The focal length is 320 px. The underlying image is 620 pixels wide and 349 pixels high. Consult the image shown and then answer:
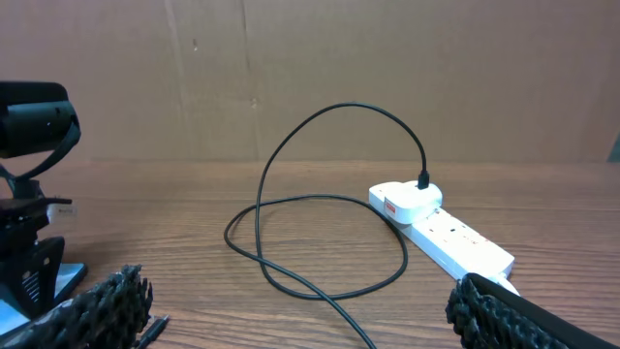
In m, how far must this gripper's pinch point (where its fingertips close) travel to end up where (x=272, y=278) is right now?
0.27

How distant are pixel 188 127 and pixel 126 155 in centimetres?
16.9

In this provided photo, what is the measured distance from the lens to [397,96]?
56.7 centimetres

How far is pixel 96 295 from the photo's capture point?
75mm

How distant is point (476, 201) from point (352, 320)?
0.30 metres

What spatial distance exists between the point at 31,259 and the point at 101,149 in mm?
477

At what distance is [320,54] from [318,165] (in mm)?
204

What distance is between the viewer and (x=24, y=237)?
0.28m

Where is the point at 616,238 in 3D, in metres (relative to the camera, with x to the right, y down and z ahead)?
(0.381, 0.081, 0.384)

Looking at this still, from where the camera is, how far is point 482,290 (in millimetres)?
84

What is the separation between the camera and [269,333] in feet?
0.95

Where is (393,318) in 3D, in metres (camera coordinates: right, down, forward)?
(0.082, 0.138, 0.297)

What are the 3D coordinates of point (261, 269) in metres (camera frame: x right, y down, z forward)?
(-0.053, 0.112, 0.364)

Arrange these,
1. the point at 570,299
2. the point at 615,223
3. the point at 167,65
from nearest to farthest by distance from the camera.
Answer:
1. the point at 570,299
2. the point at 615,223
3. the point at 167,65

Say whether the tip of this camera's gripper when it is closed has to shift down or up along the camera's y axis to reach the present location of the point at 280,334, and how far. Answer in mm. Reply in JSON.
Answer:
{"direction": "down", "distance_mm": 113}

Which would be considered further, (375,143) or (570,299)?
(375,143)

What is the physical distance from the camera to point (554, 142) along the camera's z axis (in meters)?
0.57

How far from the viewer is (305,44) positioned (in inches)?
21.44

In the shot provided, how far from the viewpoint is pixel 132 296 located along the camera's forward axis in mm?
85

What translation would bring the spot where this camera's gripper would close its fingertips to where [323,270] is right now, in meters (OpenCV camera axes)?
(0.018, 0.076, 0.263)

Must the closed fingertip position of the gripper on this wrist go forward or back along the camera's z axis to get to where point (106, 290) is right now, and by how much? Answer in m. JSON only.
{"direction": "back", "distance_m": 0.017}

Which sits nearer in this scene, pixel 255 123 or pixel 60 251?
pixel 60 251

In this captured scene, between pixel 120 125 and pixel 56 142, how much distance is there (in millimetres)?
385

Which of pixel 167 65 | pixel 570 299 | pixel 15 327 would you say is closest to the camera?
pixel 15 327

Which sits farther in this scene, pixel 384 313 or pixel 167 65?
pixel 167 65

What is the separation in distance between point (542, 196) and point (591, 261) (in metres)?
0.15

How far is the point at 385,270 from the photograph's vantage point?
1.160 feet
